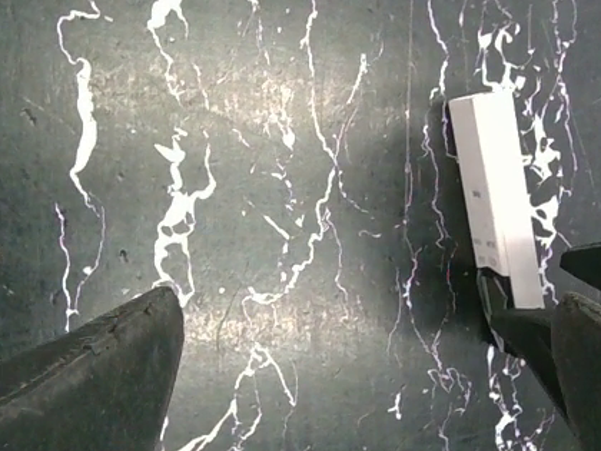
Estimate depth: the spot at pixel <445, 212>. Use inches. roughly 13.7in
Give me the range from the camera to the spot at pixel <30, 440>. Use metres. roughly 0.091m
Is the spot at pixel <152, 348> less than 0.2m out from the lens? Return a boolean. true
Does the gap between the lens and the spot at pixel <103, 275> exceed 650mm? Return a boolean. false
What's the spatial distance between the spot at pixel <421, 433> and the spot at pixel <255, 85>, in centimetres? roughly 21.9cm
